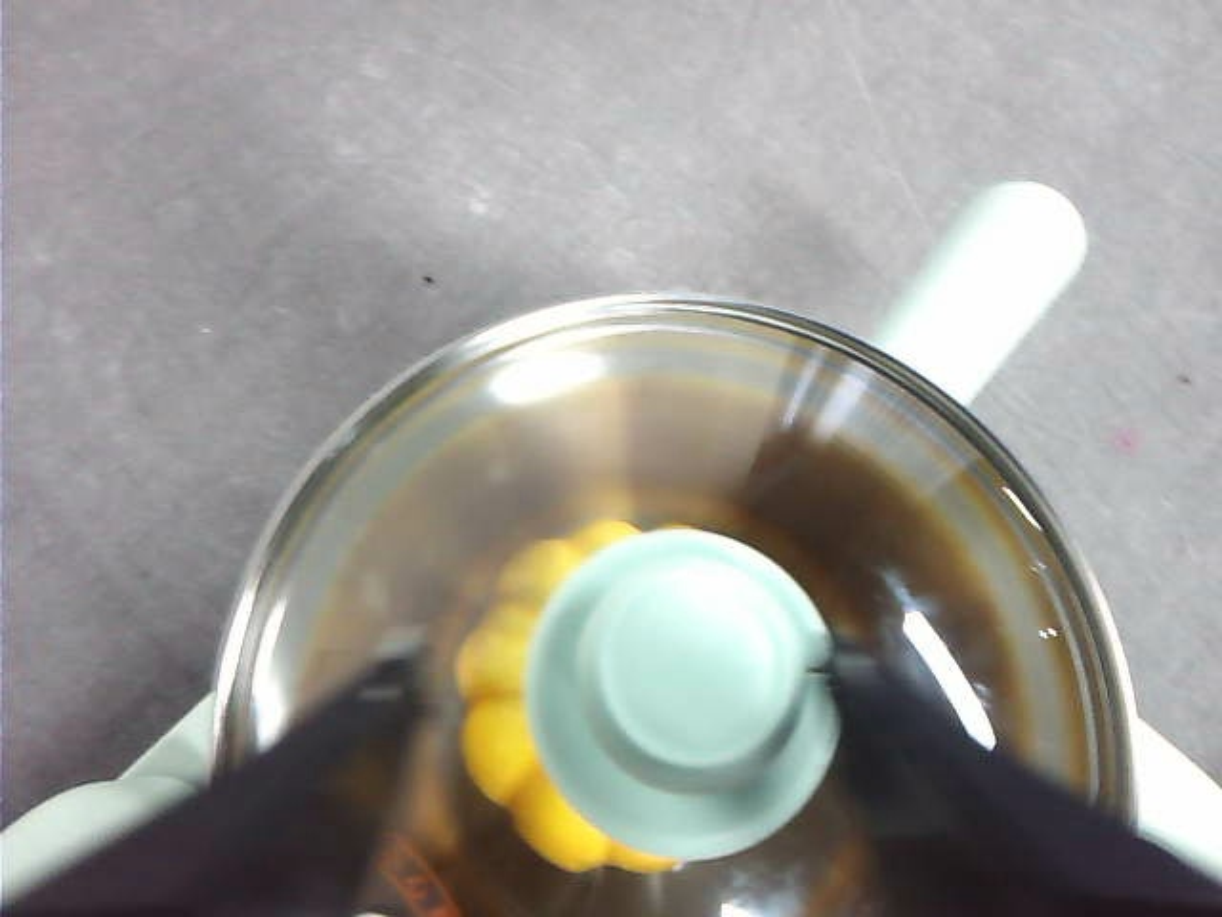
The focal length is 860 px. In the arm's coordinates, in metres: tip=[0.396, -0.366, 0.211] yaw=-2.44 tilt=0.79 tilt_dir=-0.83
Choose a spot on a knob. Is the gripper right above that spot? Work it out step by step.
Knob: at (686, 688)
Going straight down, the gripper lands at: (632, 667)
Error right in the image ≈ 0.007 m
Error up in the image ≈ -0.004 m
Image right, in the arm's axes = (cos(yaw), sin(yaw)) = (cos(-2.44), sin(-2.44)) = (-0.764, -0.645)
Image up, in the arm's axes = (-sin(yaw), cos(yaw)) = (0.645, -0.764)
Move = error right × image right + error up × image up = 0.007 × (-0.764, -0.645) + (-0.004) × (0.645, -0.764) = (-0.008, -0.001) m
Goal = tip + move = (0.396, -0.366) + (-0.008, -0.001) = (0.388, -0.367) m
Distance to move = √((-0.008)² + (-0.001)²) = 0.008 m
Lined up (within 0.02 m)? 0.008 < 0.02, so yes
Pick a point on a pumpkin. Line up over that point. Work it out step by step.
Pumpkin: at (499, 736)
Going straight down, the gripper lands at: (632, 667)
Error right in the image ≈ -0.026 m
Error up in the image ≈ -0.004 m
Image right, in the arm's axes = (cos(yaw), sin(yaw)) = (cos(-2.44), sin(-2.44)) = (-0.764, -0.645)
Image up, in the arm's axes = (-sin(yaw), cos(yaw)) = (0.645, -0.764)
Move = error right × image right + error up × image up = -0.026 × (-0.764, -0.645) + (-0.004) × (0.645, -0.764) = (0.017, 0.020) m
Goal = tip + move = (0.396, -0.366) + (0.017, 0.020) = (0.413, -0.346) m
Distance to move = √(0.017² + 0.020²) = 0.026 m
Lined up before the move (within 0.02 m)? 0.026 ≥ 0.02, so no
